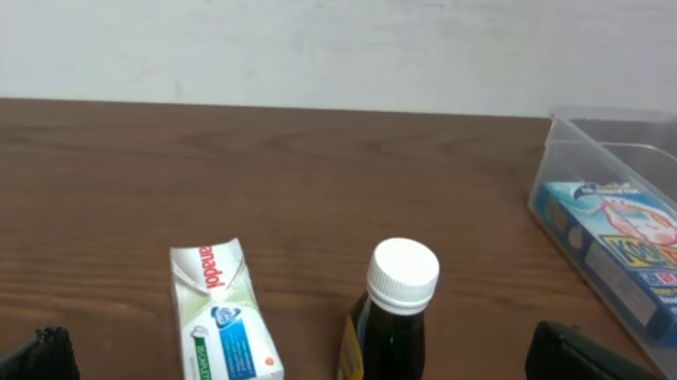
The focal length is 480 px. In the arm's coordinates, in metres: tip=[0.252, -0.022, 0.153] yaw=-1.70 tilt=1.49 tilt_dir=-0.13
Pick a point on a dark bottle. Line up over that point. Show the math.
Dark bottle: at (390, 342)
Going straight down, the gripper lands: below the picture
Offset right in the picture ≈ 0.055 m
Offset up in the picture ≈ 0.082 m
Picture right, in the arm's axes = (cos(yaw), sin(yaw)) = (cos(-1.70), sin(-1.70)) = (-0.129, -0.992)
Picture up, in the arm's axes = (-sin(yaw), cos(yaw)) = (0.992, -0.129)
Move = offset right × picture right + offset up × picture up = 0.055 × (-0.129, -0.992) + 0.082 × (0.992, -0.129) = (0.074, -0.065) m
Goal = tip + move = (0.252, -0.022) + (0.074, -0.065) = (0.326, -0.087) m
Distance to move = √(0.074² + (-0.065)²) = 0.098 m
Lined up already (within 0.02 m)? 0.098 ≥ 0.02, so no
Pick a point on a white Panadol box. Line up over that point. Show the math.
White Panadol box: at (224, 330)
Going straight down, the gripper lands: below the picture
Offset right in the picture ≈ -0.023 m
Offset up in the picture ≈ 0.121 m
Picture right, in the arm's axes = (cos(yaw), sin(yaw)) = (cos(-1.70), sin(-1.70)) = (-0.129, -0.992)
Picture up, in the arm's axes = (-sin(yaw), cos(yaw)) = (0.992, -0.129)
Move = offset right × picture right + offset up × picture up = -0.023 × (-0.129, -0.992) + 0.121 × (0.992, -0.129) = (0.123, 0.007) m
Goal = tip + move = (0.252, -0.022) + (0.123, 0.007) = (0.375, -0.015) m
Distance to move = √(0.123² + 0.007²) = 0.123 m
Lined up already (within 0.02 m)? 0.123 ≥ 0.02, so no
